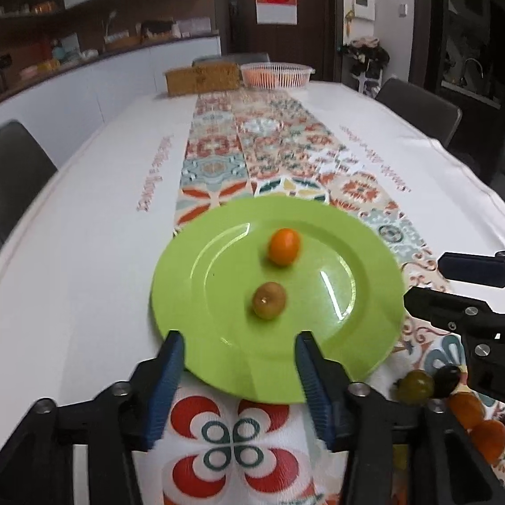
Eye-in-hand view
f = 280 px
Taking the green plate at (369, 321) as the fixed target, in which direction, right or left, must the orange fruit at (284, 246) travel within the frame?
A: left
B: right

B

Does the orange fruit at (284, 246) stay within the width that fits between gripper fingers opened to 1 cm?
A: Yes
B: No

B

